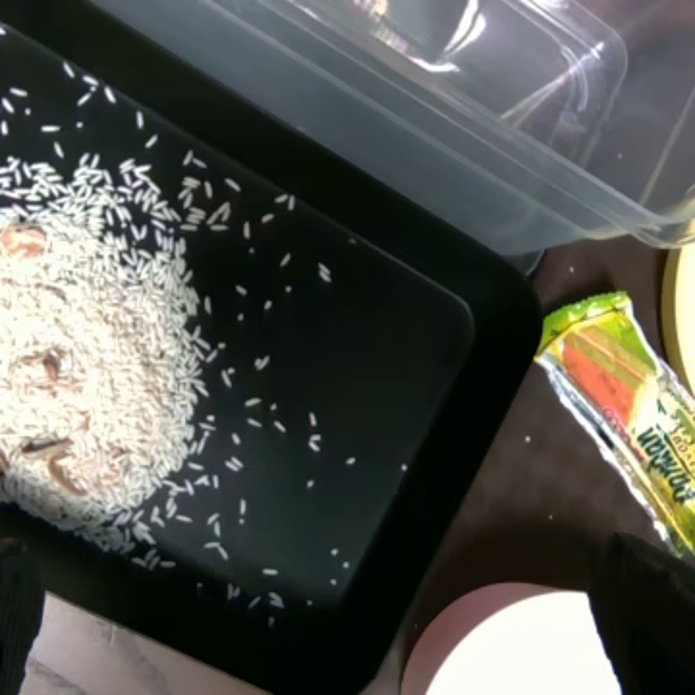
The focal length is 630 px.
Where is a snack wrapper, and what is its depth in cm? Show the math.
Location: (620, 389)
Edges: (603, 455), (693, 398)
Apparent size = √((693 − 603)² + (455 − 398)²) = 107 px
True size ≈ 5.1 cm
Distance = focal length × true size / apparent size = 630 × 5.1 / 107 = 30.0 cm
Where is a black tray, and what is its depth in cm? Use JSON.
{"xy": [402, 340], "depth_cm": 28.1}
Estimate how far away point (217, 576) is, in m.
0.26
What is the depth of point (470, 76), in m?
0.29
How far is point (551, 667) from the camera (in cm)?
24.0
